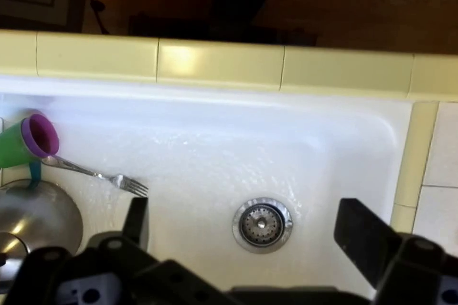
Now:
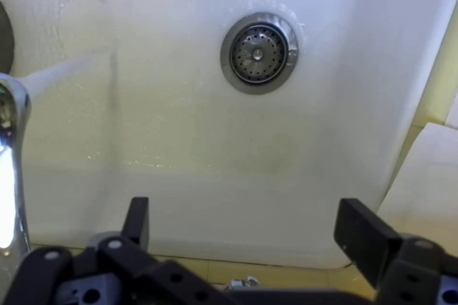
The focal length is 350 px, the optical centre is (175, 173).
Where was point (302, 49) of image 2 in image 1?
[295, 218]
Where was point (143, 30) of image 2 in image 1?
[173, 211]
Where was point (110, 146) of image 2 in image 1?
hidden
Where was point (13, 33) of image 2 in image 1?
[80, 217]
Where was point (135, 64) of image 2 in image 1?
[168, 234]
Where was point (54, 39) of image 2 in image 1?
[109, 220]
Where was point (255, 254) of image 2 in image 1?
out of view
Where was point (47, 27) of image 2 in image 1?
[104, 212]
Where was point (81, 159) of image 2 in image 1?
hidden
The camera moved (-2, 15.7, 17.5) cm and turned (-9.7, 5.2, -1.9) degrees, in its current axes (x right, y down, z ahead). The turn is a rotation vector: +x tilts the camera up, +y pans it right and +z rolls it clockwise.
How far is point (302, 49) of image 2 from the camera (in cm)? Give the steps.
Match in image 1: (295, 218)
Lens distortion: small
With the camera's turn undone = (295, 218) rotated by (9.7, -5.2, 1.9) degrees = (259, 161)
Parallax in y = 161 - 49 = 112 px
Pixels from centre = 161 - 173 = -12 px
Depth = (focal length * move down - pixels from centre * move ahead) / parallax = (350 * 15.7 - (-12) * 17.5) / 112 = (5495 - (-210)) / 112 = 5705 / 112 = 50.9 cm
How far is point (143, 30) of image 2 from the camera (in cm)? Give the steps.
Match in image 1: (173, 211)
Lens distortion: small
With the camera's turn undone = (173, 211) rotated by (9.7, -5.2, 1.9) degrees = (141, 151)
Parallax in y = 151 - 30 = 121 px
Pixels from centre = 151 - 173 = -22 px
Depth = (focal length * move down - pixels from centre * move ahead) / parallax = (350 * 15.7 - (-22) * 17.5) / 121 = (5495 - (-385)) / 121 = 5880 / 121 = 48.6 cm
